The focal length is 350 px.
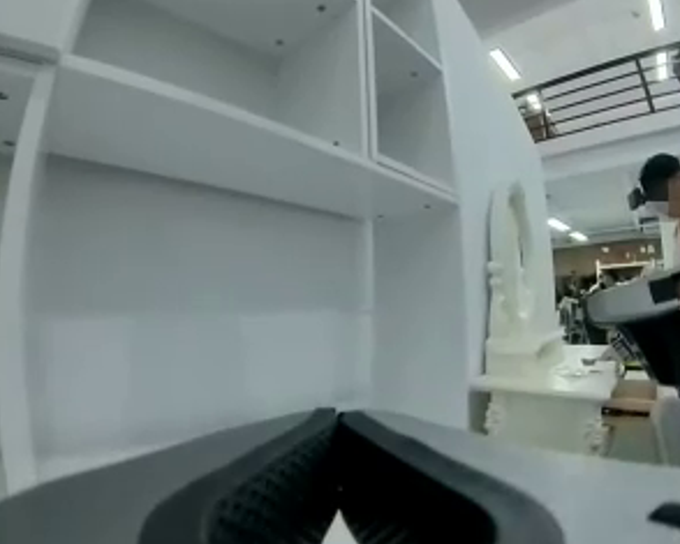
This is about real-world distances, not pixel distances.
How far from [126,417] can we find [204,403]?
0.133 metres

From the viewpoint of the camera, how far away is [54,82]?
0.242 m

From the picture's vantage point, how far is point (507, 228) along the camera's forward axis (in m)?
1.420

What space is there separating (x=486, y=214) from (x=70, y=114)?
4.725 feet

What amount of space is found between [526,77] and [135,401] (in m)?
6.037

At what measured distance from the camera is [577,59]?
4000 millimetres

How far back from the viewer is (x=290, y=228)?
2.343 feet

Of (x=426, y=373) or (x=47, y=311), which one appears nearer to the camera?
(x=47, y=311)

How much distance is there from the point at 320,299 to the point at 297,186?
272 millimetres

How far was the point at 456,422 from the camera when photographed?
2.267 feet

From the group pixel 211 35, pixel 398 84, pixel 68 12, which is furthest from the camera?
pixel 398 84

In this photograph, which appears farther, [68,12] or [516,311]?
[516,311]

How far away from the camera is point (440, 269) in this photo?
733 millimetres

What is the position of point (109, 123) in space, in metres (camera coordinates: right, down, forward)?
(-0.262, -0.165, 0.334)

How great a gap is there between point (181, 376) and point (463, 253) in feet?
1.913

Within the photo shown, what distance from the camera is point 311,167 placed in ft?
1.656

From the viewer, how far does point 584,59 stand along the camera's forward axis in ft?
12.923

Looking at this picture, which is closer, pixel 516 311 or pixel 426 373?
pixel 426 373

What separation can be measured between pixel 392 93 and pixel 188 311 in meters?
0.692

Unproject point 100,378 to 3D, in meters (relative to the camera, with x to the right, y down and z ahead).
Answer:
(-0.357, 0.165, 0.458)

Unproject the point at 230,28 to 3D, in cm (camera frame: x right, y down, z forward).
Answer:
(-21.4, -46.8, 57.0)

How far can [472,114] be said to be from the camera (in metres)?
1.427

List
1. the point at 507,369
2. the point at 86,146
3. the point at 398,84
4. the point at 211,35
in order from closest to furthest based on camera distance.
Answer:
the point at 86,146 < the point at 211,35 < the point at 398,84 < the point at 507,369
